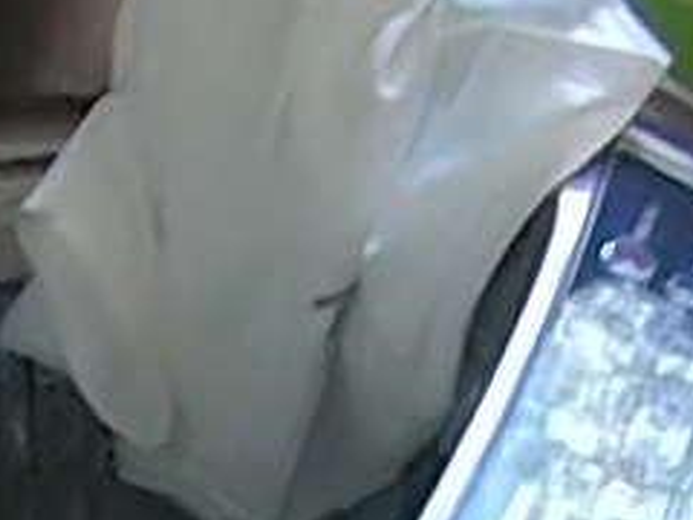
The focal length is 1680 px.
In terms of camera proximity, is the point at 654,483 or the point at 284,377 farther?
the point at 284,377

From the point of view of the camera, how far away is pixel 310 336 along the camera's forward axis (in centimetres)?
85.8

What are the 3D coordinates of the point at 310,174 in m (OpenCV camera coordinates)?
(-0.018, -0.041, 0.816)

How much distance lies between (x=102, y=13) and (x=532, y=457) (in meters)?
0.354

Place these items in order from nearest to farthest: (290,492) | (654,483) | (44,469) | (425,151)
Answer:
(654,483) < (425,151) < (290,492) < (44,469)

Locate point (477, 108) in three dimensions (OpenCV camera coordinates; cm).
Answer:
(6.2, -7.2, 79.8)

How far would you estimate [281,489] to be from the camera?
919mm

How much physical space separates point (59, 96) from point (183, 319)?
5.36 inches

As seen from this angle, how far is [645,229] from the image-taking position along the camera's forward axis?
30.27 inches

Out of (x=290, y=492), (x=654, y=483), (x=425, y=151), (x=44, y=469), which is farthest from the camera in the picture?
(x=44, y=469)

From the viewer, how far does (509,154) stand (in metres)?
0.797

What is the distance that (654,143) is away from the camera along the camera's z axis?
805 mm

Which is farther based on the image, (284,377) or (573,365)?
(284,377)

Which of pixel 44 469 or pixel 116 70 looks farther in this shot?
pixel 44 469

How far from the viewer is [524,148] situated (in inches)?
31.32

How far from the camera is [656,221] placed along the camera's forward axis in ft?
2.541

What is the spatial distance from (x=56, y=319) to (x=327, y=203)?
0.174 metres

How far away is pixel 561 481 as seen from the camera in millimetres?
640

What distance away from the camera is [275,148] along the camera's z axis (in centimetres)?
81.7

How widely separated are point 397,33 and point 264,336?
0.174m

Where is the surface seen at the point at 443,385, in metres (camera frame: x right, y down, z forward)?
(0.048, 0.063, 0.850)

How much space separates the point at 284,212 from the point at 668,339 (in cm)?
20.4

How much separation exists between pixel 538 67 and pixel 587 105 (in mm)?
29
